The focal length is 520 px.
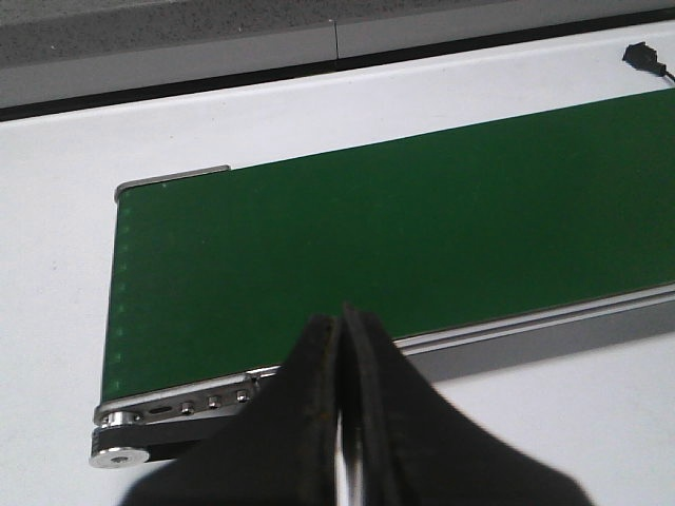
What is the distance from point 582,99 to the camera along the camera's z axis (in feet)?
1.597

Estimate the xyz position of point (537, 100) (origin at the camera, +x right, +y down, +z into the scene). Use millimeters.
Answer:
(188, -122, 491)

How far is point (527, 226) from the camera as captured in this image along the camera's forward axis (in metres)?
0.317

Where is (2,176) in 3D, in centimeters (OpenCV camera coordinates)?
(-30.1, -4.8, 46.8)

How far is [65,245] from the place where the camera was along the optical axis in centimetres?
41.6

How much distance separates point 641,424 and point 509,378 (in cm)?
7.7

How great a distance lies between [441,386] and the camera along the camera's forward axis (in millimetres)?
330

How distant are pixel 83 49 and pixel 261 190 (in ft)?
0.860

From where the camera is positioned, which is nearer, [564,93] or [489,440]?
[489,440]

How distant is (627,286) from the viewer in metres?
0.289

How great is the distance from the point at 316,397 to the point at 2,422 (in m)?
0.346

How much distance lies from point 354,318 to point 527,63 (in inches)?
19.49

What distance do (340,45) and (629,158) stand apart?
29.7 centimetres

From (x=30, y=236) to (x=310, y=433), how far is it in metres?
0.434

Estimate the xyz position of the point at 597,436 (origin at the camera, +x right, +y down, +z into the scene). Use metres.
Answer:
(0.153, 0.123, 0.308)

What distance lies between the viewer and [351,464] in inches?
3.29

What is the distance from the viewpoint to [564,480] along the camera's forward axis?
5.7cm

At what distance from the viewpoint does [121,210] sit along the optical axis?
0.345 m

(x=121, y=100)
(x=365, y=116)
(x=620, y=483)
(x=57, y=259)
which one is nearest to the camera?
(x=620, y=483)

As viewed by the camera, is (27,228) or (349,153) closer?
(349,153)

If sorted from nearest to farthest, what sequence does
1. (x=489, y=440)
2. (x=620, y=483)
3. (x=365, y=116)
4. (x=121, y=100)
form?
(x=489, y=440)
(x=620, y=483)
(x=365, y=116)
(x=121, y=100)

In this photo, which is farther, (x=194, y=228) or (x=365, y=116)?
(x=365, y=116)

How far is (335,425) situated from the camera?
2.90 inches
